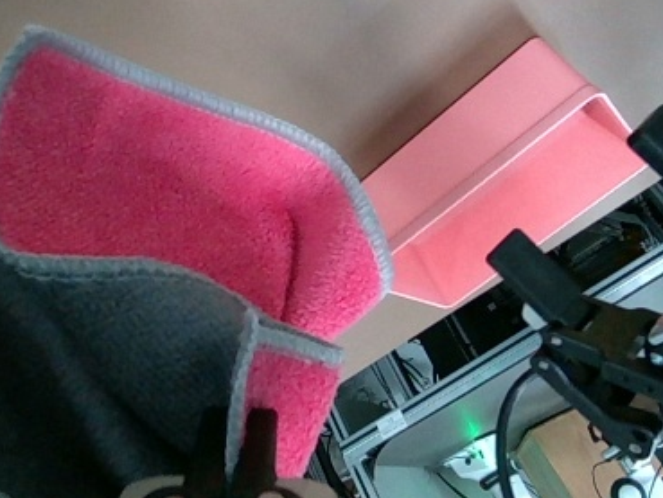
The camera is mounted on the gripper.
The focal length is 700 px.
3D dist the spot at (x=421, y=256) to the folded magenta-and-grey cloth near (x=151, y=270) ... 82 centimeters.
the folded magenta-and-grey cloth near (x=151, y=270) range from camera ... 16 centimeters.
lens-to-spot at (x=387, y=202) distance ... 80 centimeters.
